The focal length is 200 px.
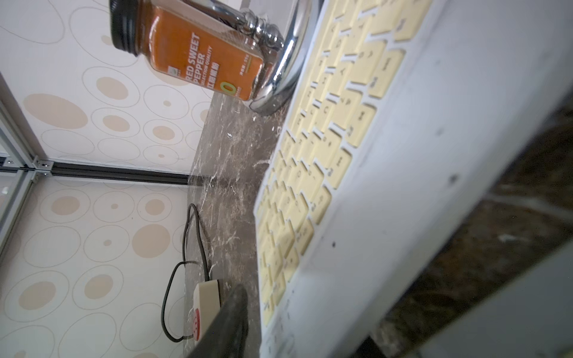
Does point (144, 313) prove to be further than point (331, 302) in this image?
Yes

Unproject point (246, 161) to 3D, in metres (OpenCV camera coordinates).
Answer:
(-0.049, -0.020, 0.258)

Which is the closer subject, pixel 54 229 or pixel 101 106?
pixel 101 106

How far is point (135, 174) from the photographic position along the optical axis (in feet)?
2.311

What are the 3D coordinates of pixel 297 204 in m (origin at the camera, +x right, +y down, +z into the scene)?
(0.007, 0.014, 0.110)

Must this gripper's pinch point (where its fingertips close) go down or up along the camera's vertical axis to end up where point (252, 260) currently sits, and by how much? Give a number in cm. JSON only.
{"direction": "down", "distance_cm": 3.4}

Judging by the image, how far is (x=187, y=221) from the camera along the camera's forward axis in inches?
24.93

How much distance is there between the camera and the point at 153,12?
135mm

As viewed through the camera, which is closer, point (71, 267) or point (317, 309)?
point (317, 309)

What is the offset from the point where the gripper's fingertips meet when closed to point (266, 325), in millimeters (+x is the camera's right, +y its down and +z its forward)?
(-11, 26, 16)

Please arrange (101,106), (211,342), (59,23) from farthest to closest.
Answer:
(101,106), (59,23), (211,342)

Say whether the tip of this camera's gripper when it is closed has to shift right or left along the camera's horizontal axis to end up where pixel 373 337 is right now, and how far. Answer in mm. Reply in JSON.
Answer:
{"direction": "right", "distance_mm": 42}

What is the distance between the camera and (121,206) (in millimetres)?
667

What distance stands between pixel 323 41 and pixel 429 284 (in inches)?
5.15

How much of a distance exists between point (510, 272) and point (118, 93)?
67.2cm

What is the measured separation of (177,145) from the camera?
2.171 feet

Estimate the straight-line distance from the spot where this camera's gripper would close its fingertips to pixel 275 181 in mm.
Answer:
71

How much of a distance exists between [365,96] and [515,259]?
0.231 feet

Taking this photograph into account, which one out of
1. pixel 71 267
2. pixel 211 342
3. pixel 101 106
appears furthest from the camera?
pixel 71 267

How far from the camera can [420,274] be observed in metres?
0.082

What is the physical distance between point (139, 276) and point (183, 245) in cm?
13.7

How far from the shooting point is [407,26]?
2.92 inches

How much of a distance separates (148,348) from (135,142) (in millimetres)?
548

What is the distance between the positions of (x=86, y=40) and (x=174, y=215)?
517mm

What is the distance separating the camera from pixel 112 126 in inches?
21.83

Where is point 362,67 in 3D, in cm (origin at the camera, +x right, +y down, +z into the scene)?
(3.3, -4.4, 8.5)

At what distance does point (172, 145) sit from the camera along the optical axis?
657 mm
